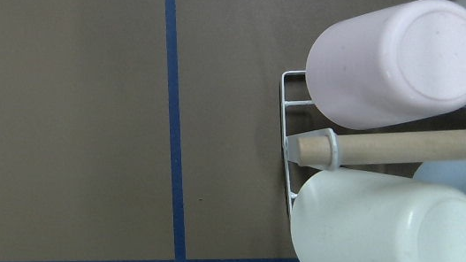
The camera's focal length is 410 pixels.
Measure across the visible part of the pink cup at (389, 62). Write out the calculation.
True span ≈ 6.2 cm
Endpoints: (378, 11), (403, 122)
Span in the image = sqrt((403 - 378)^2 + (122 - 11)^2) = 114 px
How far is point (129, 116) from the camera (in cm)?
38.0
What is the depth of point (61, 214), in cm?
38.1
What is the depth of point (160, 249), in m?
0.366
